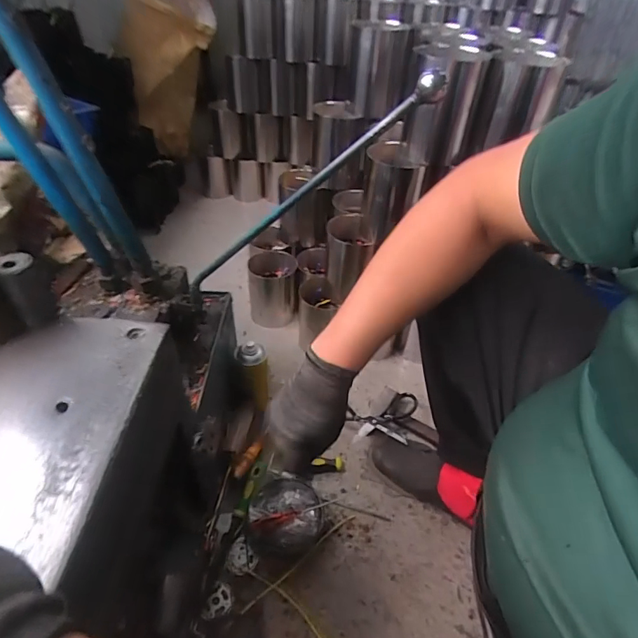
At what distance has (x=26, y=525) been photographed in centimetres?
31.9

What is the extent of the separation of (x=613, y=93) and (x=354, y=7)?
1.192 m

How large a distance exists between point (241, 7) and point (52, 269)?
0.926 metres

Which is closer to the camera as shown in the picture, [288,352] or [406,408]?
[406,408]

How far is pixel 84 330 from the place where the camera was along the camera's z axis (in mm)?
466

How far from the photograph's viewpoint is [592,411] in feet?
0.954

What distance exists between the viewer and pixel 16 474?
1.141 ft

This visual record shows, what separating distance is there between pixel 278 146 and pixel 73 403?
50.04 inches

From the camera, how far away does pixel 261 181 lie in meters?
1.599

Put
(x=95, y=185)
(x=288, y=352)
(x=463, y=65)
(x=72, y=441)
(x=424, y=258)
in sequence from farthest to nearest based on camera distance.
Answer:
(x=288, y=352) > (x=463, y=65) > (x=95, y=185) > (x=424, y=258) > (x=72, y=441)

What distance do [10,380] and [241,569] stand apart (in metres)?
0.476

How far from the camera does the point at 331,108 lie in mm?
1022

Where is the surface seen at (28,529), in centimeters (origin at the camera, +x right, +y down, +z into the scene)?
(-21.2, 15.3, 31.7)

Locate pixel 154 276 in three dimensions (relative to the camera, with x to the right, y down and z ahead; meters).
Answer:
(-0.238, -0.062, 0.631)

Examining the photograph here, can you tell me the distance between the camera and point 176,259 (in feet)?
4.951

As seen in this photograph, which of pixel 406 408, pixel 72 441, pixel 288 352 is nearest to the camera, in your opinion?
pixel 72 441

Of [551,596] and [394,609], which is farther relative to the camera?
[394,609]

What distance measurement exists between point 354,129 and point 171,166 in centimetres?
79.3

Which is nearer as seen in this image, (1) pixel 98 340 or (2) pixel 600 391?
(2) pixel 600 391

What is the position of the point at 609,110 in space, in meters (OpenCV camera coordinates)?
(0.187, -0.135, 0.281)

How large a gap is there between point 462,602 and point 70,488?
2.041 ft

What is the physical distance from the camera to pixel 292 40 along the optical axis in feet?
4.013

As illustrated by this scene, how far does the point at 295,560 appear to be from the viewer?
2.331ft
